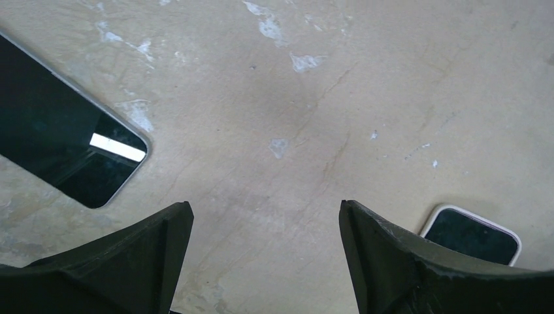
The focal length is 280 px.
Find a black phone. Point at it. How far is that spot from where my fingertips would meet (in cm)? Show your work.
Where the fingertips would meet: at (266, 207), depth ≈ 14.8 cm
Black phone: at (66, 140), depth ≈ 20.2 cm
Ahead = object depth - fingertip depth = 20.2 - 14.8 = 5.4 cm
Right of the fingertips ≈ -14.8 cm
Down from the fingertips ≈ -3.9 cm
Total distance = √(ahead² + right² + down²) = √(5.4² + (-14.8)² + (-3.9)²) = 16.2 cm
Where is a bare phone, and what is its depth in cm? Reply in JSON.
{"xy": [462, 231], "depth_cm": 27.1}
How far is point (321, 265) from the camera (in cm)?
26.9
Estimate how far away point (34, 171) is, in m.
0.205
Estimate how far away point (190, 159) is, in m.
0.224
